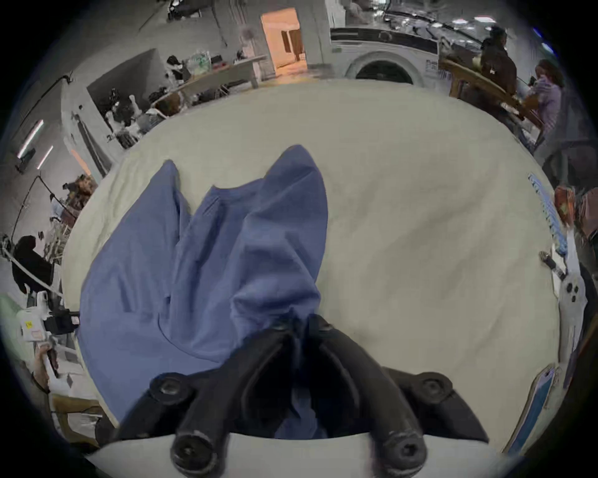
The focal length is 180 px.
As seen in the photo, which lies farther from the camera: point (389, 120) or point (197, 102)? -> point (197, 102)
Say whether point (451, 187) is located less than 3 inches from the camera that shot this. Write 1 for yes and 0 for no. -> 0
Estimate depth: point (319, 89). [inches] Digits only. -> 16
